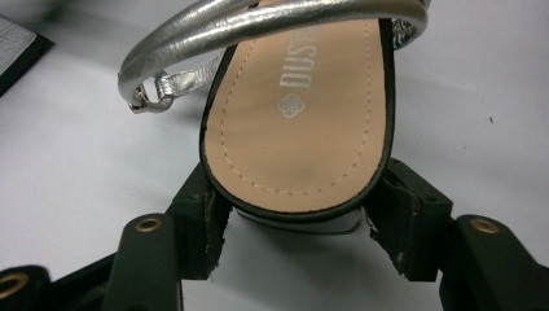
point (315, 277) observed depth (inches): 4
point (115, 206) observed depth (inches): 5
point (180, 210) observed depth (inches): 3
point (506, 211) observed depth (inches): 4
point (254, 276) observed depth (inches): 4
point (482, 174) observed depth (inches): 5
